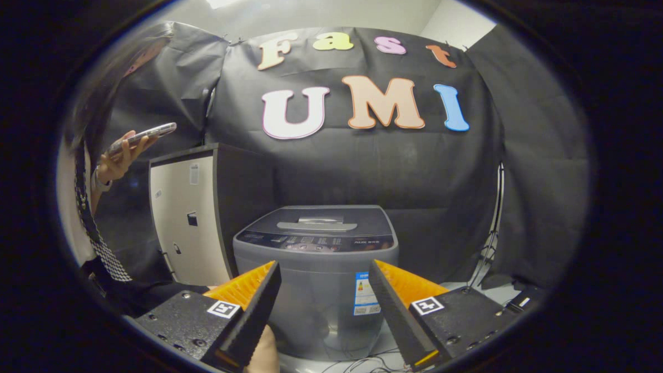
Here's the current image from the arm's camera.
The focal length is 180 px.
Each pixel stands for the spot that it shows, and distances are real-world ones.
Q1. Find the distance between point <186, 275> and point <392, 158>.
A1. 91.2 cm

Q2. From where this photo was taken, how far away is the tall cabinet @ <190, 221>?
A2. 38.3 cm

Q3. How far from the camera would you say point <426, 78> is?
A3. 68.5 cm

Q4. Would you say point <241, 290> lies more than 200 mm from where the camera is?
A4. no

